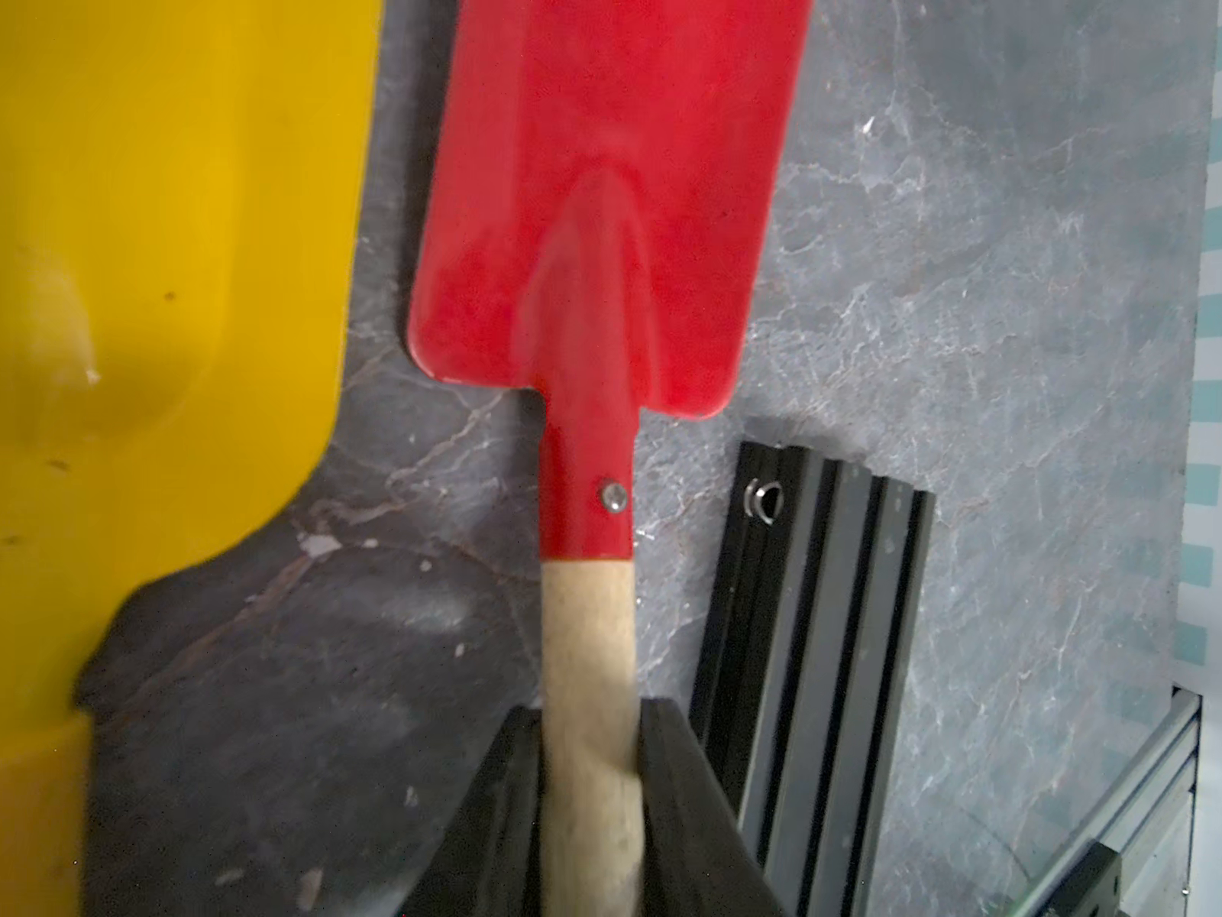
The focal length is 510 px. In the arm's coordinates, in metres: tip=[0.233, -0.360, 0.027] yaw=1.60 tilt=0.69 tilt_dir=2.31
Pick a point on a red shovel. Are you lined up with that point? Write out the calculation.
Red shovel: at (605, 200)
Spot straight below the gripper: (584, 733)
Offset right in the image ≈ 0.007 m
Offset up in the image ≈ 0.094 m
Image right, in the arm's axes = (cos(yaw), sin(yaw)) = (cos(1.60), sin(1.60)) = (-0.029, 1.000)
Image up, in the arm's axes = (-sin(yaw), cos(yaw)) = (-1.000, -0.029)
Move = offset right × image right + offset up × image up = 0.007 × (-0.029, 1.000) + 0.094 × (-1.000, -0.029) = (-0.094, 0.004) m
Goal = tip + move = (0.233, -0.360) + (-0.094, 0.004) = (0.139, -0.356) m
Length of the move = √((-0.094)² + 0.004²) = 0.094 m
Lined up (within 0.02 m)? 0.094 ≥ 0.02, so no
